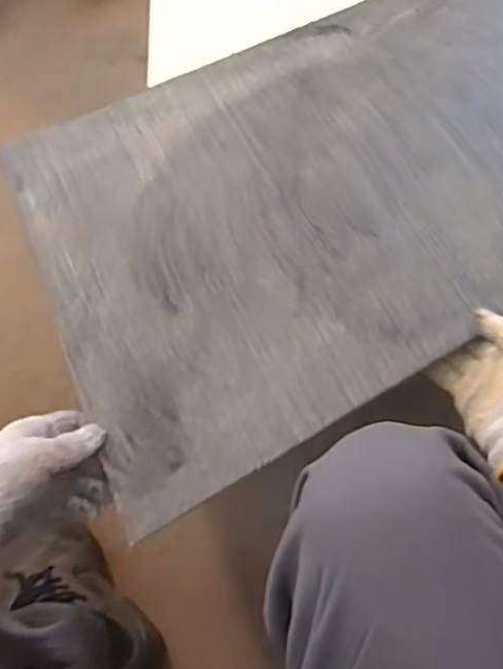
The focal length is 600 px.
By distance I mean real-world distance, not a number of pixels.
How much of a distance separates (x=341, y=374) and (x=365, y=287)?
0.092 m

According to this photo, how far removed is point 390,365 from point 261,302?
0.147 metres

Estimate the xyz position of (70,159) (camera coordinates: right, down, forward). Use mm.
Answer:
(-205, -210, 740)

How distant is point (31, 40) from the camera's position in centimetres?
116.3

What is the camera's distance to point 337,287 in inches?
24.72

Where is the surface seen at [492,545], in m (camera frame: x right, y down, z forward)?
(0.172, 0.146, 0.438)

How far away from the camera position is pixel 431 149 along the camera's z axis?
65.4cm

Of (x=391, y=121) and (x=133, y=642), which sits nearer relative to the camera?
(x=391, y=121)

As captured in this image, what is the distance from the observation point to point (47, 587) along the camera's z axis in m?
0.787

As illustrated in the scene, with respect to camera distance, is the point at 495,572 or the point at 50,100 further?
the point at 50,100

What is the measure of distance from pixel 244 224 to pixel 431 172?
0.221 meters

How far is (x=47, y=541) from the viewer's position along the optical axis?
828 millimetres

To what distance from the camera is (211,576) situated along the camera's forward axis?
0.824 metres

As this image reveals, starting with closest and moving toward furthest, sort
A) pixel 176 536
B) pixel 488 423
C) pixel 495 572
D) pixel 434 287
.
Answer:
pixel 495 572 → pixel 488 423 → pixel 434 287 → pixel 176 536

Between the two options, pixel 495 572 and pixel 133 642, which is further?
pixel 133 642

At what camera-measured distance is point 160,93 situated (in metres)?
0.747

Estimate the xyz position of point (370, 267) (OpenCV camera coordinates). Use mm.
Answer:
(126, -71, 628)

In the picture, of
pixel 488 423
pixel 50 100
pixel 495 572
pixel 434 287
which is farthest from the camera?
pixel 50 100

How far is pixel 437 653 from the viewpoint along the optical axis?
39.8 centimetres

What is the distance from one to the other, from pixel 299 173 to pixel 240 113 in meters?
0.113

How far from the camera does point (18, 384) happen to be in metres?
0.956

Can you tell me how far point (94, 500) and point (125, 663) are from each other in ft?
0.715

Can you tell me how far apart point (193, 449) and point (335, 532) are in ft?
0.681
